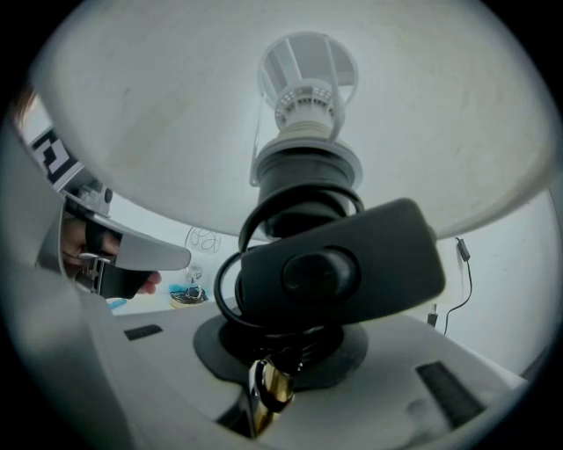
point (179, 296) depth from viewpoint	45 cm
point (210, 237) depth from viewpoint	49 cm
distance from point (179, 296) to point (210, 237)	31 cm
